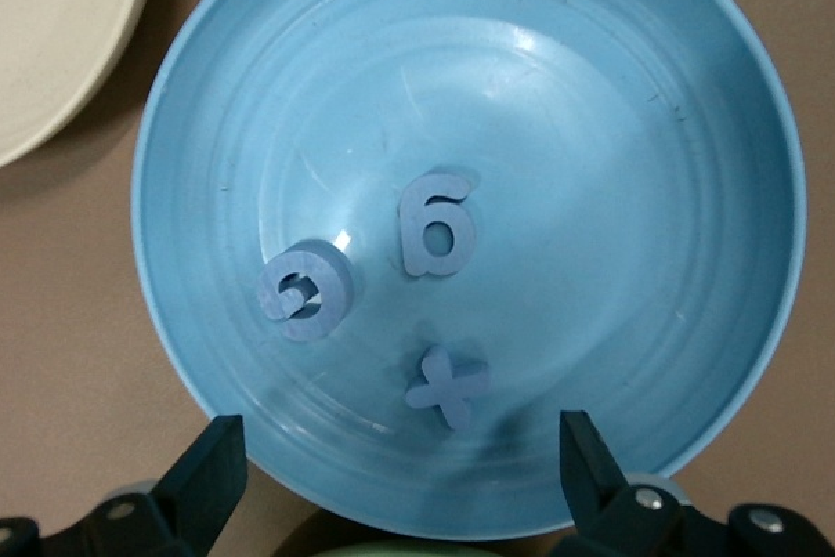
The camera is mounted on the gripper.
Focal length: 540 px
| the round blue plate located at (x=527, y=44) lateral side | right |
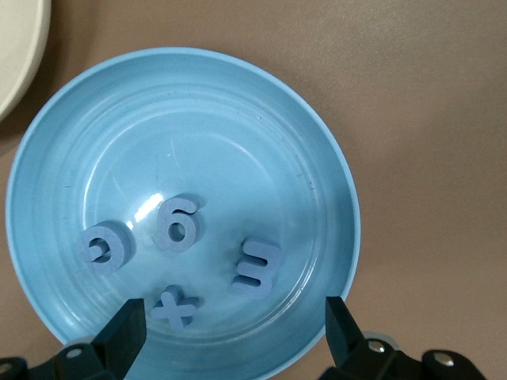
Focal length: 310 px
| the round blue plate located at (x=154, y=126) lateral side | left |
